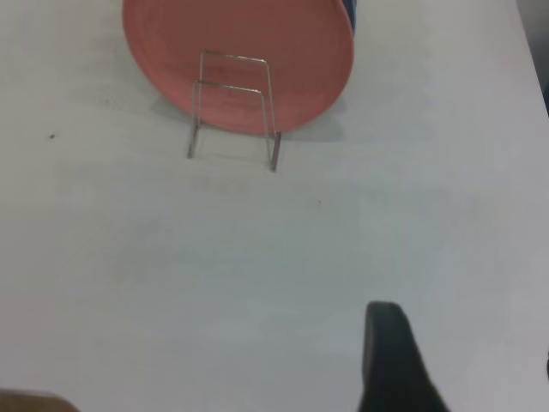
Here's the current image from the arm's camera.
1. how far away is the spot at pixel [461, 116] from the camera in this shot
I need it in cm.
55.4cm
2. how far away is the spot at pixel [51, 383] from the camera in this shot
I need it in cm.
40.5cm
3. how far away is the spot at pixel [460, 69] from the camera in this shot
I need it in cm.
58.9cm
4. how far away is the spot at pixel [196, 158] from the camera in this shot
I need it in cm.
51.4cm
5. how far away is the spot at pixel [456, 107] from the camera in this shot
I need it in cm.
56.0cm
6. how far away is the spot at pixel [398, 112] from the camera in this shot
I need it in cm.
55.4cm
